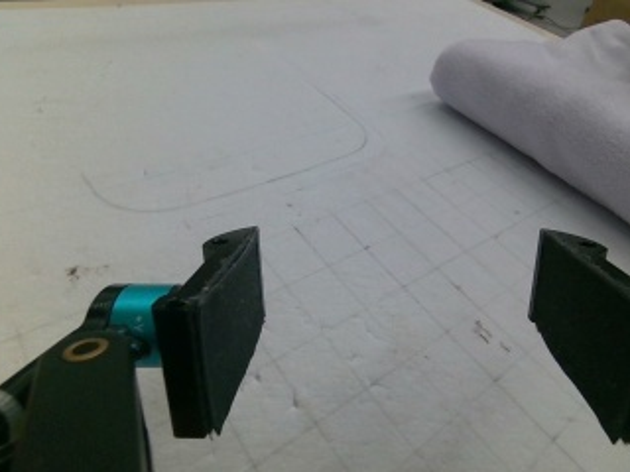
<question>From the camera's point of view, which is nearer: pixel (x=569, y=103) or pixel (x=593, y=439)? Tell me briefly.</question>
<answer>Pixel (x=593, y=439), by the look of it.</answer>
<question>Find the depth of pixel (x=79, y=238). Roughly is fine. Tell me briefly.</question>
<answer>Close to 17 centimetres.</answer>
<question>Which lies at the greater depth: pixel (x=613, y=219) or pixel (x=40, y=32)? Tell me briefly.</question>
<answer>Pixel (x=40, y=32) is the farther one.</answer>
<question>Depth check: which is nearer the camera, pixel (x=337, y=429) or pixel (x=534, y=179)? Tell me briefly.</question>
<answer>Pixel (x=337, y=429) is nearer the lens.</answer>
